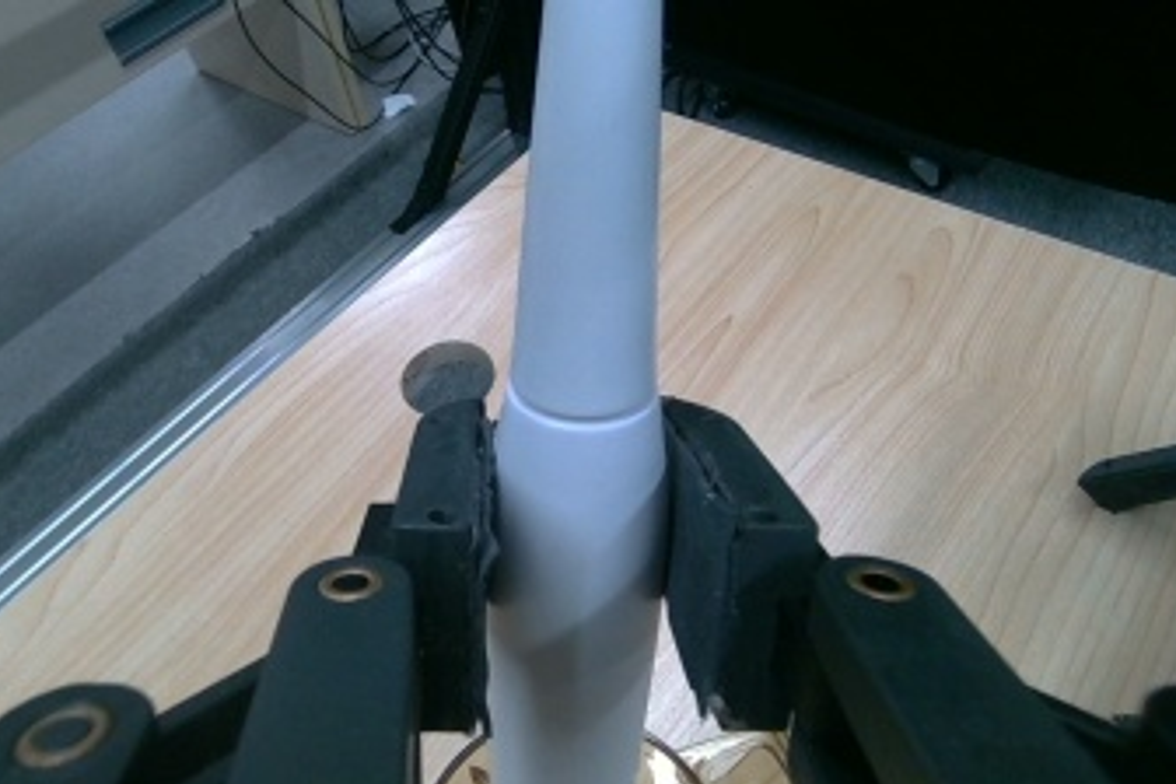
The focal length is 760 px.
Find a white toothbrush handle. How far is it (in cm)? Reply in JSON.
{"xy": [579, 404], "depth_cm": 8.6}
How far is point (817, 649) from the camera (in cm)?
7.0
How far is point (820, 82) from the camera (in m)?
1.251
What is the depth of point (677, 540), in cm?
9.4
